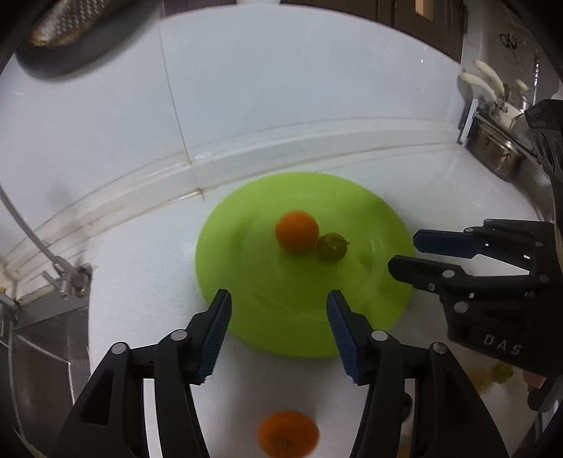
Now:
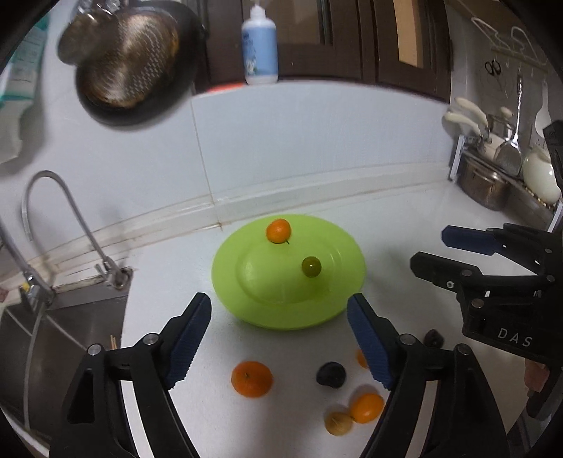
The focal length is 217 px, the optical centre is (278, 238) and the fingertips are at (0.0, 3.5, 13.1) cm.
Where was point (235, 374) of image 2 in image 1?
[264, 432]
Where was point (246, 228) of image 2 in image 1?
[237, 196]
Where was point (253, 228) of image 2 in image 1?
[247, 195]
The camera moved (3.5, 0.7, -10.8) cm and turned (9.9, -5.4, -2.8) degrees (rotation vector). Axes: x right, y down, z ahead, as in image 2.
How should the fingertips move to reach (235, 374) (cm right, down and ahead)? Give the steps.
In image 1: (264, 432)
Lens distortion: too large to triangulate
Depth ≈ 17.7 cm
Right of the camera ≈ -4.2 cm
Down from the camera ≈ 13.1 cm
Offset = (right, down, depth) - fingertips = (-4.2, 13.1, 17.7) - (0.0, 3.5, 13.1) = (-4.2, 9.6, 4.6) cm
Between the fingers? no
